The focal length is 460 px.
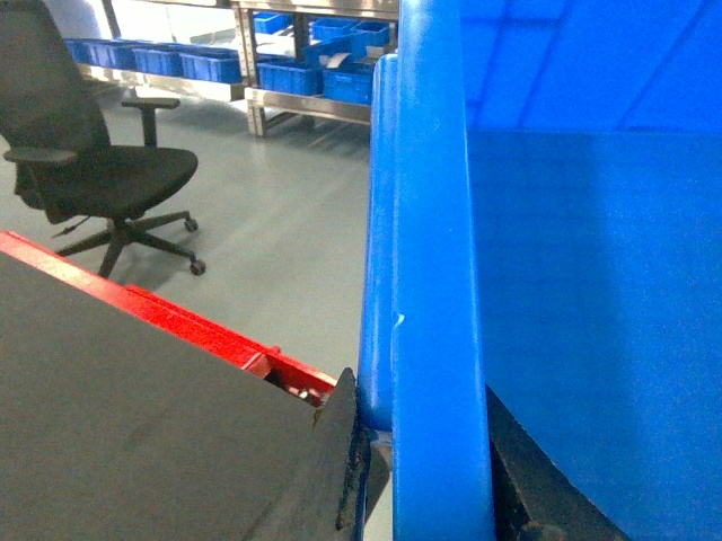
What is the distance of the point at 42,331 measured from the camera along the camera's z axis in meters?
0.504

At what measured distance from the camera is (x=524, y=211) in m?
0.275

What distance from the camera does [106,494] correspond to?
35.0cm

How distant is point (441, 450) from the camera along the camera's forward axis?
0.226 ft

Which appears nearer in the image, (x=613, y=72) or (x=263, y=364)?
(x=613, y=72)

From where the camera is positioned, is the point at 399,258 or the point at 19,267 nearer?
the point at 399,258

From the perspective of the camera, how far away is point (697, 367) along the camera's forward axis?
23.7 centimetres

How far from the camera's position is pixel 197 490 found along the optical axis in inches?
14.54

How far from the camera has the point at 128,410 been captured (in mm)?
408

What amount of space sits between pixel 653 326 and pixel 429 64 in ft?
0.696

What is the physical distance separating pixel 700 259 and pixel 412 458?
267 millimetres

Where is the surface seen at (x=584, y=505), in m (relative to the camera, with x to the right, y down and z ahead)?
(0.030, 0.032, 0.064)

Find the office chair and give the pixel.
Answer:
[90,170]

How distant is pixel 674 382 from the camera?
234 mm

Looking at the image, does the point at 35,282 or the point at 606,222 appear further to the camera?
the point at 35,282

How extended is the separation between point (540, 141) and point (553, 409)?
6.56 inches

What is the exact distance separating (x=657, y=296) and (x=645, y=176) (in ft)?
0.266

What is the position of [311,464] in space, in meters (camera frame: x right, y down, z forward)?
(-0.010, 0.029, 0.072)
